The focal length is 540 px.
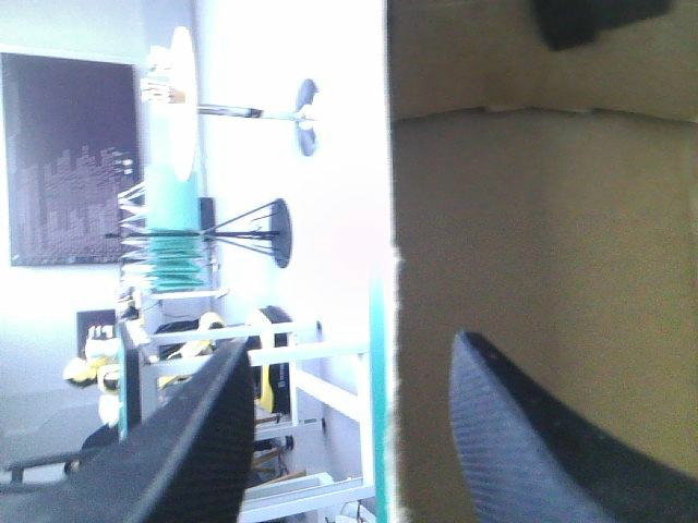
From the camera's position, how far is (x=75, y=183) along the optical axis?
170.17 inches

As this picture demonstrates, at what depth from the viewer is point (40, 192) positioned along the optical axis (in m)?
4.227

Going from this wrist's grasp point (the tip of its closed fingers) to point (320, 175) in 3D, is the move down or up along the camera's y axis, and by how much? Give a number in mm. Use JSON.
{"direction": "up", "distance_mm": 374}

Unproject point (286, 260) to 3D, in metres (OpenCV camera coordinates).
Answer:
(-0.401, 0.182, 3.684)

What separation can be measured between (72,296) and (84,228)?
0.555m

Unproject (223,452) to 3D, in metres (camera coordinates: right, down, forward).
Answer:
(-0.021, 0.038, 0.095)

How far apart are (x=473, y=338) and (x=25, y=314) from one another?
4.823 metres

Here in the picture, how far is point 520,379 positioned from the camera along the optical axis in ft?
0.309

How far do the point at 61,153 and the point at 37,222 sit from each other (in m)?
0.575

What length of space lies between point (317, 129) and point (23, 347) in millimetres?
2938

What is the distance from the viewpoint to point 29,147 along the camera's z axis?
4199 millimetres

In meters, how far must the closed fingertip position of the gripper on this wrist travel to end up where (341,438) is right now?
3.471

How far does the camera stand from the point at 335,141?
294.9 centimetres

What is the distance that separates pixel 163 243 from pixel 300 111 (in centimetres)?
137.4

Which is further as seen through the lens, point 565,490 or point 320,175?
point 320,175

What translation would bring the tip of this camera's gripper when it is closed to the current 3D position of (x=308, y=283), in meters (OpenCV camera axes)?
(-0.233, 0.279, 3.259)

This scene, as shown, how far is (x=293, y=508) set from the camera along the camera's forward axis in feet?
9.325

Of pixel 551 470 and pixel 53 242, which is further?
pixel 53 242

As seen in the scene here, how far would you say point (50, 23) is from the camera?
4.278m

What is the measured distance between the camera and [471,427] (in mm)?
102

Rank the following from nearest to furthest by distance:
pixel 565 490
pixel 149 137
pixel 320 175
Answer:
pixel 565 490, pixel 320 175, pixel 149 137

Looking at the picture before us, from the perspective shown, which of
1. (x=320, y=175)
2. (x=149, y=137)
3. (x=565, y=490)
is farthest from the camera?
(x=149, y=137)

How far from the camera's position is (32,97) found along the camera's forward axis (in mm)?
4208

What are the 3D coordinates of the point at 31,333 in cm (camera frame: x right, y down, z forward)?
(-242.3, 77.0, 421.1)

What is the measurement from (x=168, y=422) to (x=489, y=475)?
2.15 inches

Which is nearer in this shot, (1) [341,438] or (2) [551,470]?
(2) [551,470]

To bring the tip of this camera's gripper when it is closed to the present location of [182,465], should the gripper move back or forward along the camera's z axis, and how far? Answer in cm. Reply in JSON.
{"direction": "back", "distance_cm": 4.6}
